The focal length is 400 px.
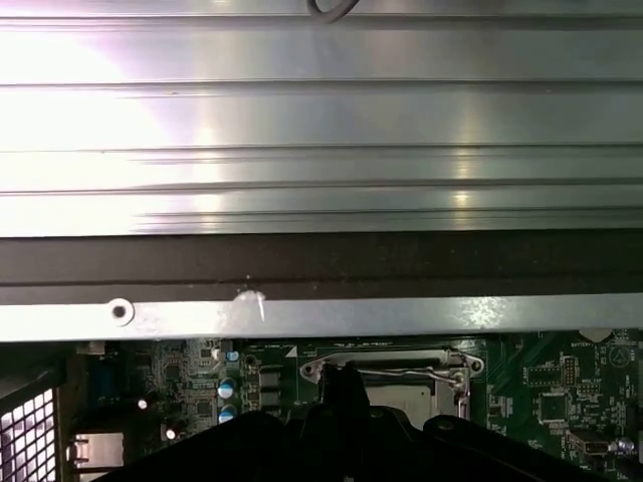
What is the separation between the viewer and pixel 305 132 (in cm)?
23.9

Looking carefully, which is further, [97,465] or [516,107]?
[516,107]

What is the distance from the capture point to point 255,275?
0.070m

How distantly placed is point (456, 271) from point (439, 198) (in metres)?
0.183

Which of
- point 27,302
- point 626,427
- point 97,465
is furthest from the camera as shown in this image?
point 626,427

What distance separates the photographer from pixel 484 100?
0.786ft

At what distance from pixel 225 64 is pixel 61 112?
103mm

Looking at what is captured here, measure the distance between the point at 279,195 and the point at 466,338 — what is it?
0.447ft

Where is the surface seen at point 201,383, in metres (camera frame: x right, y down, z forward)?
(-0.065, 0.074, 0.218)

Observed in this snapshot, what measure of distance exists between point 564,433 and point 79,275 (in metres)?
0.260

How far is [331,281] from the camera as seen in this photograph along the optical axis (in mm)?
70

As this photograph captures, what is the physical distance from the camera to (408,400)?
0.214 m

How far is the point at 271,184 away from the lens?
0.791ft

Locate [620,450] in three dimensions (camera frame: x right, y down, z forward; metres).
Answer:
(0.172, 0.115, 0.225)

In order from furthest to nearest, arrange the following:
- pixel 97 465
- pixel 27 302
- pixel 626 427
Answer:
1. pixel 626 427
2. pixel 97 465
3. pixel 27 302

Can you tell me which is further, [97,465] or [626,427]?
[626,427]

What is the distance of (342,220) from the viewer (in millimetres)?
242

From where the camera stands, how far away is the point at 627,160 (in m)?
0.243

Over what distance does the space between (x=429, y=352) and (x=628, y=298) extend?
0.157 metres

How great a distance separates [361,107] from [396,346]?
0.465ft

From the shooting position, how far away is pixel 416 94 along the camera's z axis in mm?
239

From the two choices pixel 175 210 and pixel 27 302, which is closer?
pixel 27 302

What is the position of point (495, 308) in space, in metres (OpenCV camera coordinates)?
(0.032, 0.011, 0.071)
